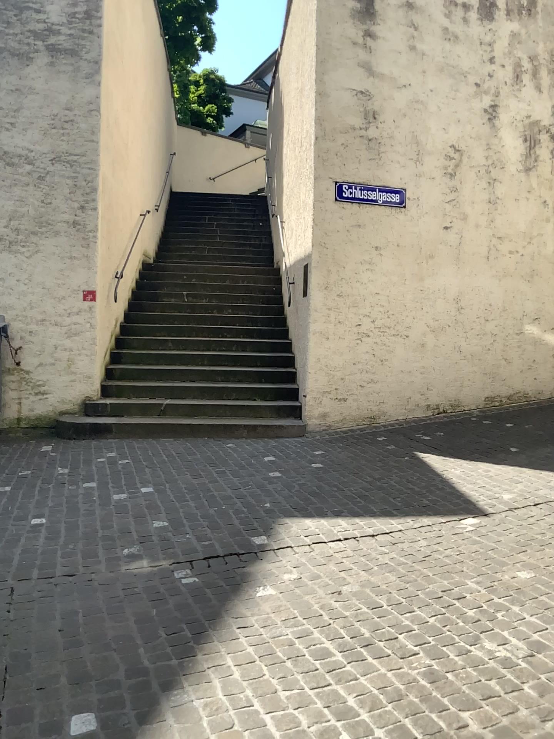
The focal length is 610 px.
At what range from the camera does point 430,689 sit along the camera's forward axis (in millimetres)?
2287

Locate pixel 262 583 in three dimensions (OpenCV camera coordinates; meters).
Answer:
(-0.08, 1.14, 3.25)

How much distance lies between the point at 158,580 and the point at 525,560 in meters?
2.04

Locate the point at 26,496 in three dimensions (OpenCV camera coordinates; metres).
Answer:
(-1.91, 0.98, 4.66)

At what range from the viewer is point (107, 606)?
2996 millimetres

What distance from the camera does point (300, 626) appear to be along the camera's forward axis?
277 cm

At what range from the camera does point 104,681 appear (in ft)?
7.70

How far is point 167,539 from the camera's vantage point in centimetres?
390

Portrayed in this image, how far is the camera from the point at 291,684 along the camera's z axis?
7.59 ft

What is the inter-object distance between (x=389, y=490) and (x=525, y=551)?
4.45ft

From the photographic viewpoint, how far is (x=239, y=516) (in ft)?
14.2

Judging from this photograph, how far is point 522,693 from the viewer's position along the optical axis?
7.47ft

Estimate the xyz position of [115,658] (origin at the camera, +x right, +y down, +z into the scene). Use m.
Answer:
(-0.67, 1.19, 2.52)

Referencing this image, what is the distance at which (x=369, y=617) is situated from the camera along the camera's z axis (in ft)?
9.30
